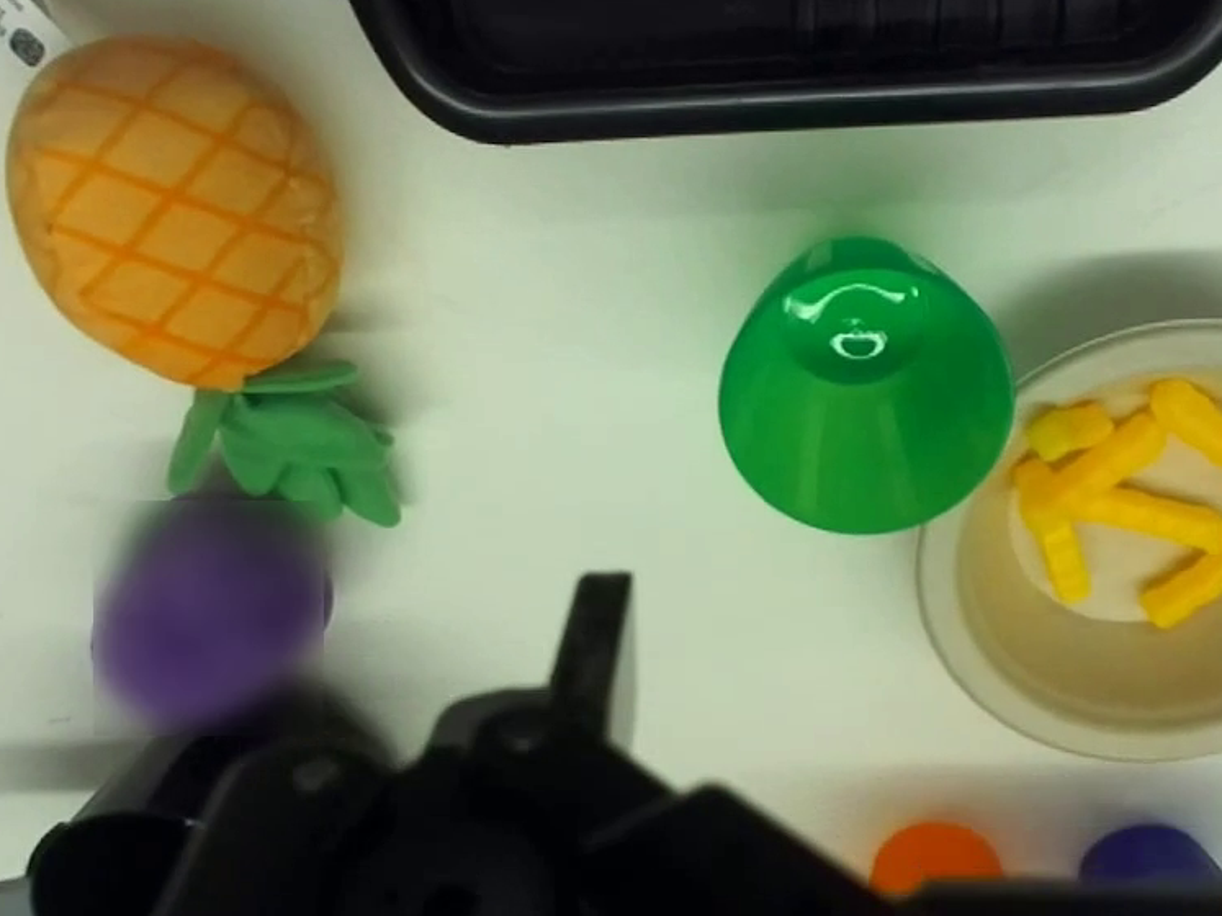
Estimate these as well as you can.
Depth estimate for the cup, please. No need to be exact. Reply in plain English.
Looking through the camera, the cup is about 33 centimetres away.
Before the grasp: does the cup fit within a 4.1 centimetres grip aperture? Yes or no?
No
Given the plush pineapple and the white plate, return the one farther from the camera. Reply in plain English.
Out of the plush pineapple and the white plate, the one further from the camera is the white plate.
